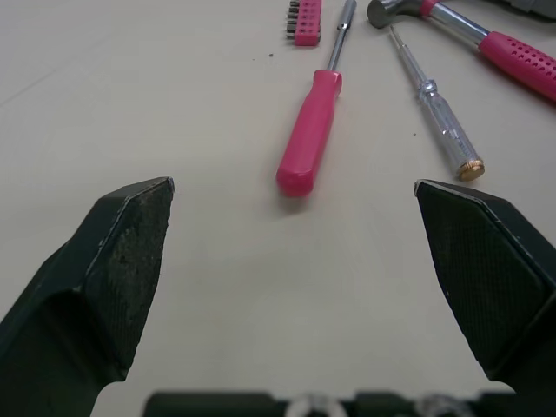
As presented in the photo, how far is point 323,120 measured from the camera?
201mm

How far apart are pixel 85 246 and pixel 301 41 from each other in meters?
0.26

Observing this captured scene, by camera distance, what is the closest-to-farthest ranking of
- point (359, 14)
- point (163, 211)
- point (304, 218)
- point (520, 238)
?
point (520, 238) < point (163, 211) < point (304, 218) < point (359, 14)

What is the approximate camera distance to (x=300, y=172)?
0.579 feet

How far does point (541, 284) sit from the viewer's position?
55 mm

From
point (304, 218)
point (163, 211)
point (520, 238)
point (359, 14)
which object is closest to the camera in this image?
point (520, 238)

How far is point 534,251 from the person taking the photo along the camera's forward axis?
0.06 m

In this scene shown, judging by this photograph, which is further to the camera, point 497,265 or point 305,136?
point 305,136

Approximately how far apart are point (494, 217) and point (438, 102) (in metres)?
0.18

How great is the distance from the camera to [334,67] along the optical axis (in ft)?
0.83

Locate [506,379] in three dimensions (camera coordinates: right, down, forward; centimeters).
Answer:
(4.4, 3.3, 6.4)

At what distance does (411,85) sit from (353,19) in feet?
0.31

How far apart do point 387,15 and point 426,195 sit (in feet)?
0.77

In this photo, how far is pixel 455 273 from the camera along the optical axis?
0.08 m

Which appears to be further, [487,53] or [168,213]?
[487,53]

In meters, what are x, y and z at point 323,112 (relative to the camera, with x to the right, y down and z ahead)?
(0.027, -0.058, 0.204)

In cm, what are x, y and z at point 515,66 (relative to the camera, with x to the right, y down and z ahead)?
(15.8, -9.5, 22.2)

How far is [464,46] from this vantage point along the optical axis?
258mm

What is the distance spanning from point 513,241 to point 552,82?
21.3 centimetres

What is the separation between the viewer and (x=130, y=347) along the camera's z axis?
69 mm

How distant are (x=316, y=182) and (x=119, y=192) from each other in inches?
5.47

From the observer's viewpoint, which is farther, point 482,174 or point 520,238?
point 482,174

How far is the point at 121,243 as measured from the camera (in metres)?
0.06
